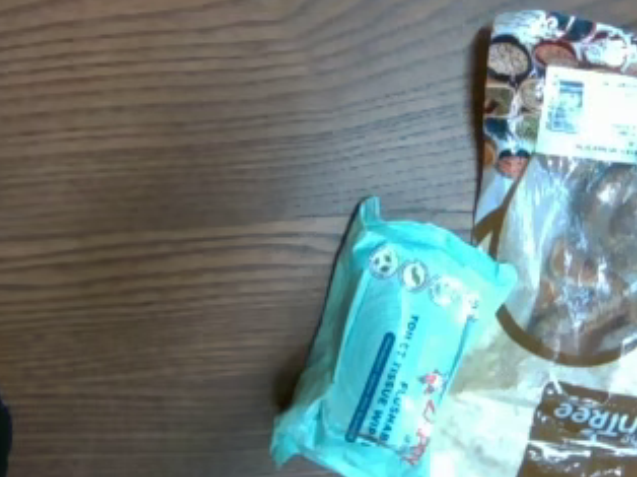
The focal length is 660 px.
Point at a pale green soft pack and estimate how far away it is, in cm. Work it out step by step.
Pixel: (420, 289)
Edge pixels: (342, 474), (442, 230)
Apparent span = √((442 - 342)² + (474 - 230)²) = 264 px
True span ≈ 11.6 cm
Depth = focal length × true span / apparent span = 660 × 11.6 / 264 = 29.0 cm
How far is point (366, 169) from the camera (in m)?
0.320
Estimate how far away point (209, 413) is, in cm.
31.2
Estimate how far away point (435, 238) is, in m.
0.300
